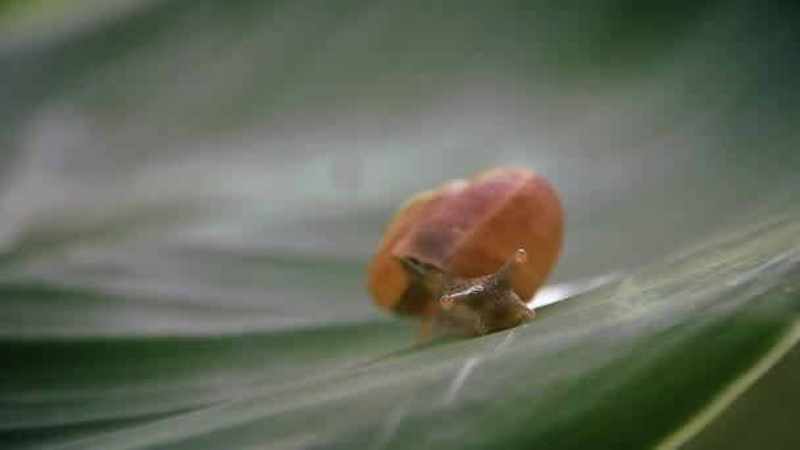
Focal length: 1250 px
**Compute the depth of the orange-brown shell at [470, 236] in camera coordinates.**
83 millimeters

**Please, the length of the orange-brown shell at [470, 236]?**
14 millimeters

